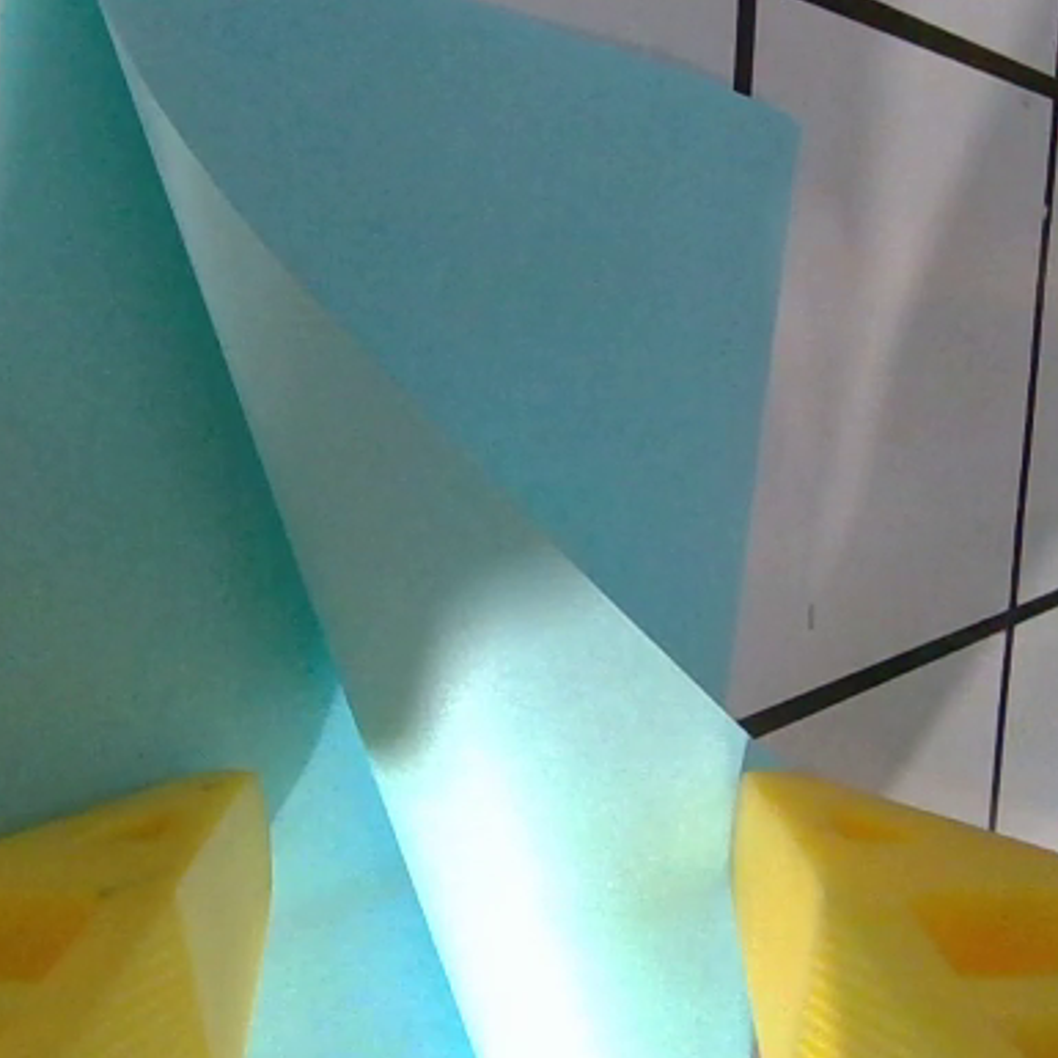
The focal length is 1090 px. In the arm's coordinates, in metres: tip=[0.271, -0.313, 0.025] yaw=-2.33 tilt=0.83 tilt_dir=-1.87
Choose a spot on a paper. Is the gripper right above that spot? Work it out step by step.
Paper: pixel (430, 309)
Going straight down, the gripper lands at: (442, 796)
Gap right in the image ~ 0.008 m
Gap up in the image ~ 0.044 m
Image right, in the arm's axes = (cos(yaw), sin(yaw)) = (cos(-2.33), sin(-2.33)) = (-0.688, -0.725)
Image up, in the arm's axes = (-sin(yaw), cos(yaw)) = (0.725, -0.688)
Move = gap right * image right + gap up * image up = 0.008 * (-0.688, -0.725) + 0.044 * (0.725, -0.688) = (0.026, -0.036) m
Target = tip + move = (0.271, -0.313) + (0.026, -0.036) = (0.297, -0.349) m
Distance to move = sqrt(0.026**2 + (-0.036)**2) = 0.044 m
Lined up (within 0.02 m)? 0.044 >= 0.02, so no
